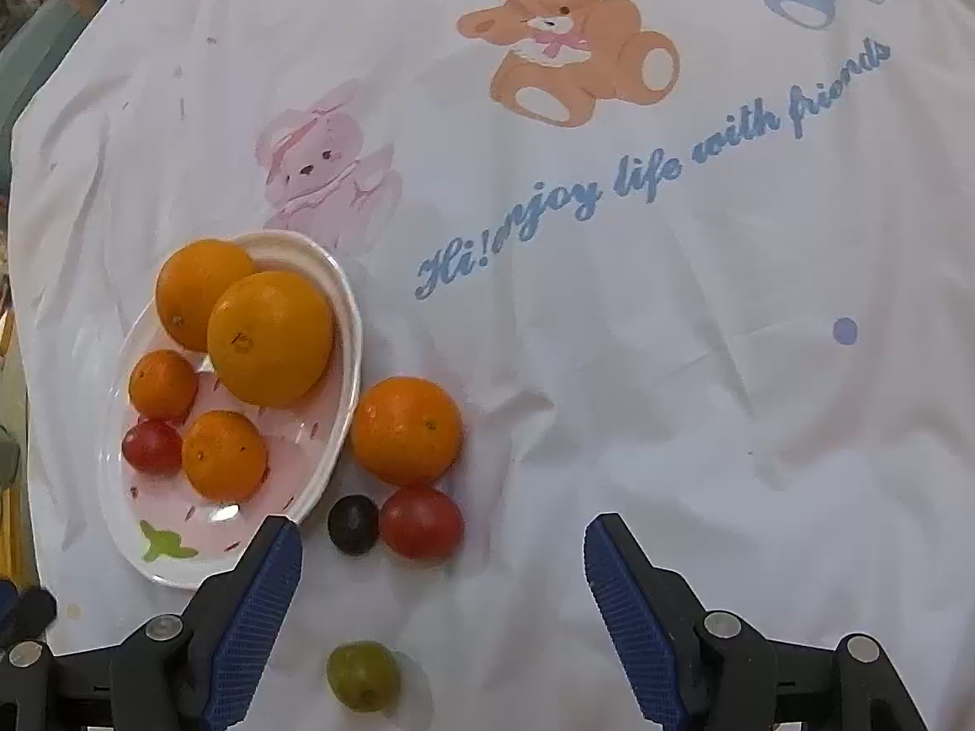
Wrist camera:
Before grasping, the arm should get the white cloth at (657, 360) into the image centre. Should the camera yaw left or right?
Right
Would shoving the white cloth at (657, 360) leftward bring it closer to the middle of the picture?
Yes
